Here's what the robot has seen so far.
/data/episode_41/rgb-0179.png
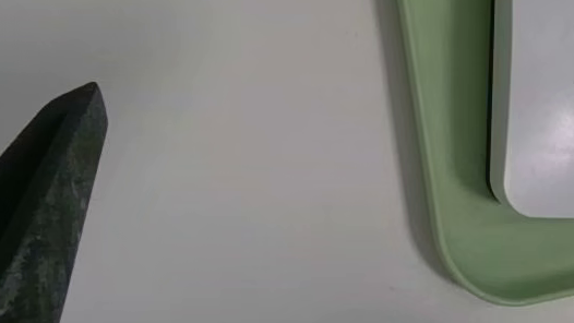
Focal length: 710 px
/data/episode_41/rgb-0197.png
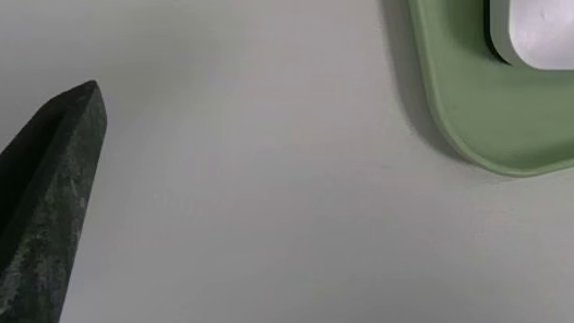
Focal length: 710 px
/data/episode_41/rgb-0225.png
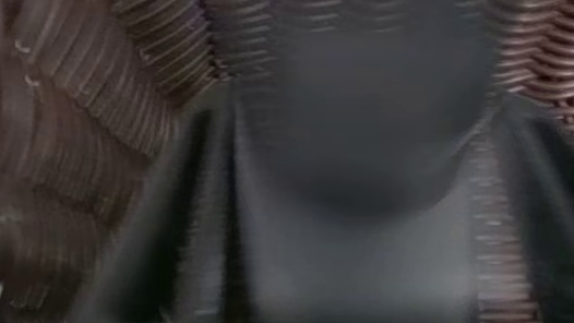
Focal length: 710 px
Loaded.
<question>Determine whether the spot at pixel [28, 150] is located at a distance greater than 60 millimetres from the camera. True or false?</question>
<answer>true</answer>
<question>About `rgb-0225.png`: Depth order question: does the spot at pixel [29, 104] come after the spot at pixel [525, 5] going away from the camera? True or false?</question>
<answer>false</answer>
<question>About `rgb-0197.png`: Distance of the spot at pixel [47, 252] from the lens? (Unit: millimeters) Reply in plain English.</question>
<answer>That's 96 millimetres.</answer>
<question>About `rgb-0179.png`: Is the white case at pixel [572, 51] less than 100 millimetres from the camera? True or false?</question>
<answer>false</answer>
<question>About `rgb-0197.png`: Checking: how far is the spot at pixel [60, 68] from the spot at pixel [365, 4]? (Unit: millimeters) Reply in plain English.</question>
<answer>Around 104 millimetres, point to point.</answer>
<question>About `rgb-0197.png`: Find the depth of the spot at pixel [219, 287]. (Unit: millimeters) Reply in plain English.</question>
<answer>It's about 241 millimetres away.</answer>
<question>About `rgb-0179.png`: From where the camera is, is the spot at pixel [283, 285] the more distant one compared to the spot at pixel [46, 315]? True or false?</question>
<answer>true</answer>
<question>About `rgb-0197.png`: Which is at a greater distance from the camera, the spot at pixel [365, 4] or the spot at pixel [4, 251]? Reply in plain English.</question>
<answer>The spot at pixel [365, 4] sits farther back.</answer>
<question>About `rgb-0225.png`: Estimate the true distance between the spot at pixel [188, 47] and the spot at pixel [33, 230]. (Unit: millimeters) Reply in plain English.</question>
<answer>Looks like 83 millimetres.</answer>
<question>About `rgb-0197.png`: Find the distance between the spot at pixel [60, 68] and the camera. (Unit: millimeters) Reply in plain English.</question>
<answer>Its depth is about 229 millimetres.</answer>
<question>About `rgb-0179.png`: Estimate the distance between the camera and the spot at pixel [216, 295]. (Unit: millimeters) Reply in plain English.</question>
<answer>I'd estimate 280 millimetres.</answer>
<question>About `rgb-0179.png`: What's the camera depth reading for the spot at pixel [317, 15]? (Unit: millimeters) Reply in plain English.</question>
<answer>Looks like 282 millimetres.</answer>
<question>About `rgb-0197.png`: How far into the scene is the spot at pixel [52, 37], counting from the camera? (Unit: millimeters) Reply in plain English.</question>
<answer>About 228 millimetres from the camera.</answer>
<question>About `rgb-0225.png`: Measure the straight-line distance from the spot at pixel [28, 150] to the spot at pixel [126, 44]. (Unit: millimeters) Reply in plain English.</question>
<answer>Roughly 54 millimetres.</answer>
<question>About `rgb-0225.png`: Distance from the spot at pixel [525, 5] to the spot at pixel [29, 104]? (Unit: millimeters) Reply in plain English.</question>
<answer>The distance is about 133 millimetres.</answer>
